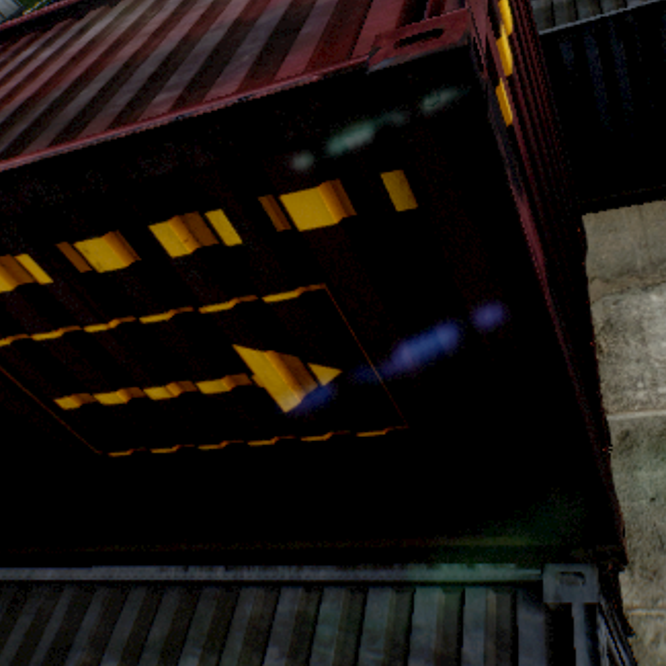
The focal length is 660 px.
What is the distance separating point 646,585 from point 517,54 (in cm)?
536

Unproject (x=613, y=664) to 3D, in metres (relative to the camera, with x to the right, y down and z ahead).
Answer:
(1.57, 1.80, 3.87)

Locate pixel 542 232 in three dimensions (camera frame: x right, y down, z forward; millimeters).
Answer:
(847, -414, 2561)

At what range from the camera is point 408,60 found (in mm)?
1620

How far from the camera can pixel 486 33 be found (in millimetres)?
1992

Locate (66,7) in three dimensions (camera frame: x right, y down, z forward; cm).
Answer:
(-184, -226, 437)

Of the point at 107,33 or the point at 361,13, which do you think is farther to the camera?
the point at 107,33

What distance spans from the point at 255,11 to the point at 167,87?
69 cm

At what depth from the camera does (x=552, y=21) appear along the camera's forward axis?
312 inches

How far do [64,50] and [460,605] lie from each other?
157 inches

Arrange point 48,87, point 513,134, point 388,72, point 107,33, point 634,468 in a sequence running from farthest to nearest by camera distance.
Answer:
point 634,468
point 107,33
point 48,87
point 513,134
point 388,72

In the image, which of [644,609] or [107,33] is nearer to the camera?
[107,33]

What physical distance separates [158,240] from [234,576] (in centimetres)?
280

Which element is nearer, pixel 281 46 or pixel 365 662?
pixel 281 46

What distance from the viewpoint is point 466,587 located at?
3.96 metres

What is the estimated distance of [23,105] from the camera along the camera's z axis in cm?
328

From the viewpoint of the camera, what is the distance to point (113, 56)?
3336 millimetres

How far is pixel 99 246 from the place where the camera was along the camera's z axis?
8.26 feet

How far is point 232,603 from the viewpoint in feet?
15.0

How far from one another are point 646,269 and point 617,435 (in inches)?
98.9

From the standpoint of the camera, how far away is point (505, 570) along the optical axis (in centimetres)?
380

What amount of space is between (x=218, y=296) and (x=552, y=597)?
7.92 ft

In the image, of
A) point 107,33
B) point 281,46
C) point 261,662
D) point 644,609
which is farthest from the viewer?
point 644,609
